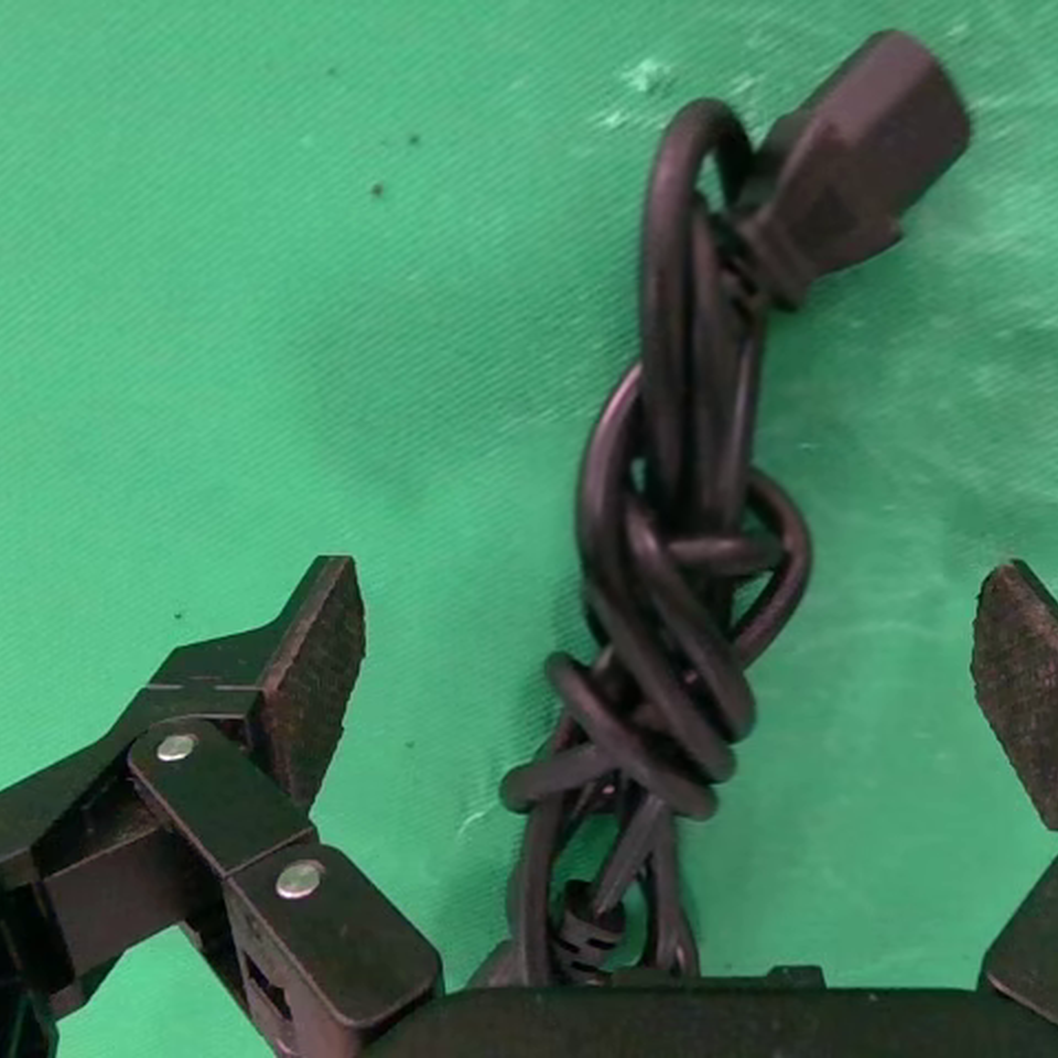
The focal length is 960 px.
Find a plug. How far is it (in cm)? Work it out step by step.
Location: (865, 144)
Opposite edges: (749, 260), (949, 79)
Size in pixels = sqrt((949 - 749)**2 + (260 - 79)**2) = 270 px
Physical size ~ 3.9 cm
Distance from the camera = focal length * physical size / size in pixels = 960 * 3.9 / 270 = 13.9 cm
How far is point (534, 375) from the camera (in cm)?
18.1
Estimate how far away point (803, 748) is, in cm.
19.5
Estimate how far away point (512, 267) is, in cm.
17.5
